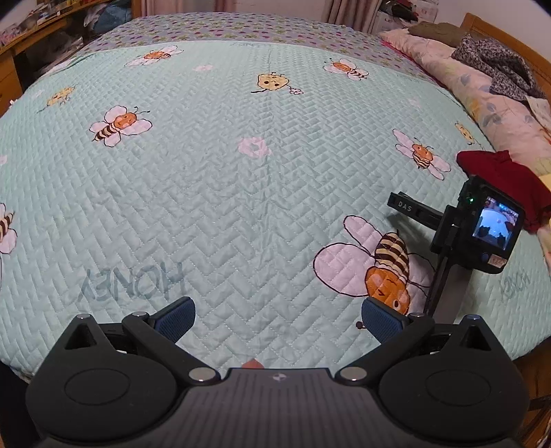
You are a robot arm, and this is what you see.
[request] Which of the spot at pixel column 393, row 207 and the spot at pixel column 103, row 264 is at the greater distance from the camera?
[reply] The spot at pixel column 393, row 207
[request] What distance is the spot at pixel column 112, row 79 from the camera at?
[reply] ~46.7 cm
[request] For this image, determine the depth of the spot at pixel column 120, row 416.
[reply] ~3.9 cm
